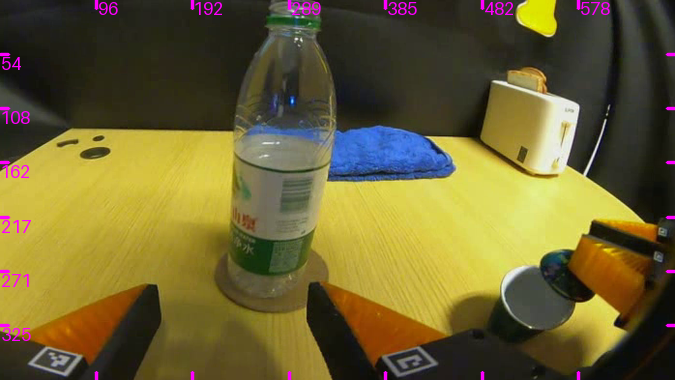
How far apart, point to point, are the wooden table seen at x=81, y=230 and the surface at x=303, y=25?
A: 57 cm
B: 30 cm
B: 30 cm
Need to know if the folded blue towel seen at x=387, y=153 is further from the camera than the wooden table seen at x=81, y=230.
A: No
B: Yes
B: Yes
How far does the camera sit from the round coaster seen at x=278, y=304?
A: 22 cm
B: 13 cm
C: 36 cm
A: 22 cm
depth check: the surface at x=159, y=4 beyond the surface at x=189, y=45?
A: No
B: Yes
A: No
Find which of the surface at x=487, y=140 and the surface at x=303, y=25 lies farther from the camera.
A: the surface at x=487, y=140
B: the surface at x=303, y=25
A: the surface at x=487, y=140
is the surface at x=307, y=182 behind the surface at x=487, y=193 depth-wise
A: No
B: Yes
A: No
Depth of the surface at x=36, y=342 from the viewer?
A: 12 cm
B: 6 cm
B: 6 cm
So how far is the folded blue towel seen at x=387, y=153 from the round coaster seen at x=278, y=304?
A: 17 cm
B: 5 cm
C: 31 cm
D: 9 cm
C: 31 cm
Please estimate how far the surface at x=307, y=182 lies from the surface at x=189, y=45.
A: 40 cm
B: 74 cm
A: 40 cm
